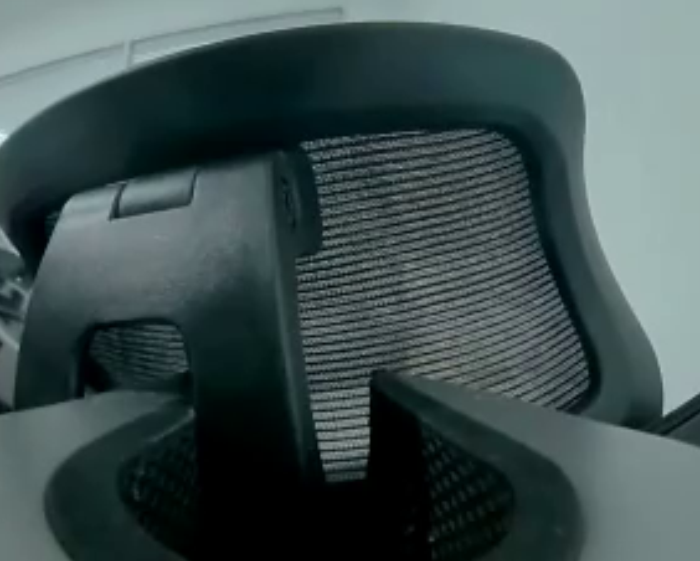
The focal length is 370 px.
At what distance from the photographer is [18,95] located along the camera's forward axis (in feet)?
4.440

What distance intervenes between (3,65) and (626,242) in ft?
8.840

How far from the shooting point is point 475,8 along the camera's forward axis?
0.879m

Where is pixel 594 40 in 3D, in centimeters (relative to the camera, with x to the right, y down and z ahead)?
(46.8, -40.8, 53.1)

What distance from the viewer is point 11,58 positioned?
51.79 inches

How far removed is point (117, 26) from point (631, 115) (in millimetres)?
2097

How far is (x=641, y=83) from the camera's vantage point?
1.553 ft

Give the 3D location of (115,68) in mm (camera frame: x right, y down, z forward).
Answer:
(-1133, -952, 1382)

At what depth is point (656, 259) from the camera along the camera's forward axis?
1.857ft

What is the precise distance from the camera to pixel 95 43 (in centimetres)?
135.4

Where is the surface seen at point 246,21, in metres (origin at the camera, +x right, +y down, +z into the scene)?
(-0.480, -1.182, 1.407)

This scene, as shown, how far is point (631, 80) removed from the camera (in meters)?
0.491

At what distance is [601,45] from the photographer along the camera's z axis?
521 mm

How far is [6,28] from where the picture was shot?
1.290 metres
